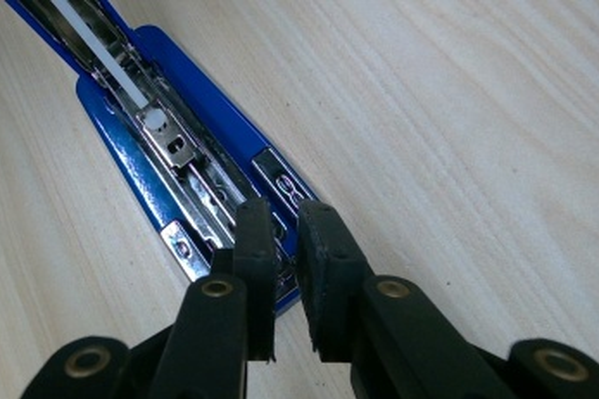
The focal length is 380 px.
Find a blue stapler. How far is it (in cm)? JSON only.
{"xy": [197, 159], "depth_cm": 13.8}
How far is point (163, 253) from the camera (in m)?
0.155
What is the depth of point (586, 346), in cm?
12.3
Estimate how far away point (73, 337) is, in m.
0.155
